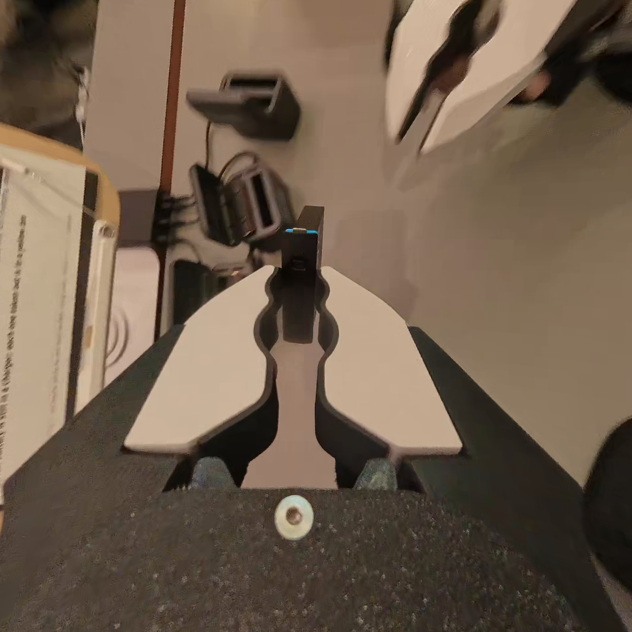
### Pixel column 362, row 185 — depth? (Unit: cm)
31.6cm.

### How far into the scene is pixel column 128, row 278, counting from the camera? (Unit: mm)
402mm.

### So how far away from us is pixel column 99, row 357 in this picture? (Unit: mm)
273mm.

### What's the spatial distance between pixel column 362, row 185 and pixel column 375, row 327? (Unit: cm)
26.0cm.

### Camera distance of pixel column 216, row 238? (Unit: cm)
27.4cm.

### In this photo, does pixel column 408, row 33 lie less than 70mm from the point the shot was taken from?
Nope.

